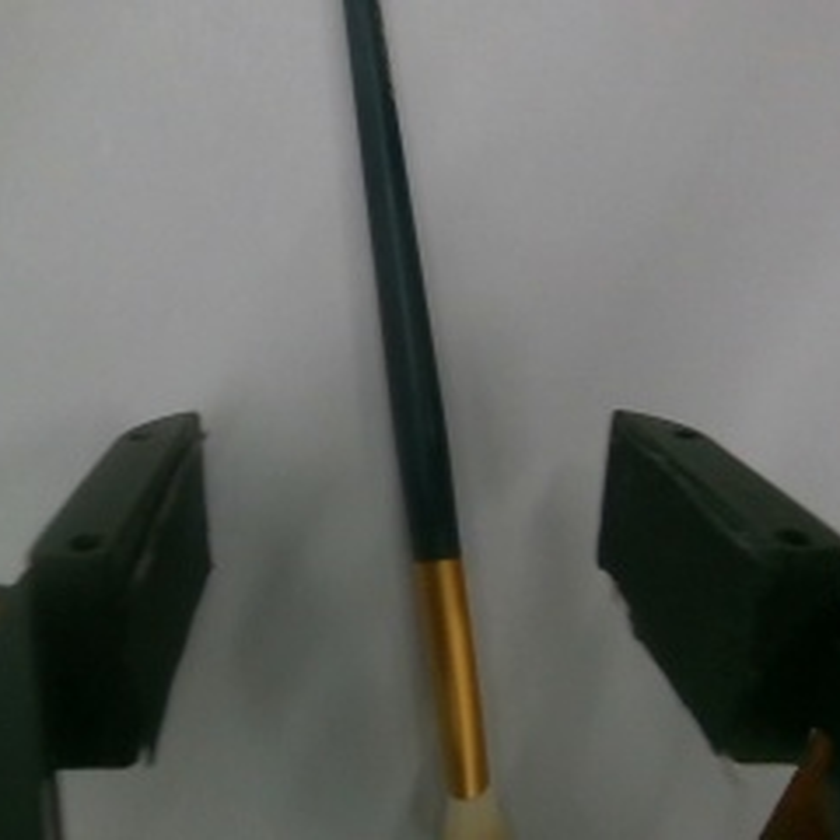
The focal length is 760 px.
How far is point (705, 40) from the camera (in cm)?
13.4
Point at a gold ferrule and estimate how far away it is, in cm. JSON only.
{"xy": [439, 575], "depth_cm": 11.7}
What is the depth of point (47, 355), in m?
0.113
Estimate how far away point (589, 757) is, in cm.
12.6
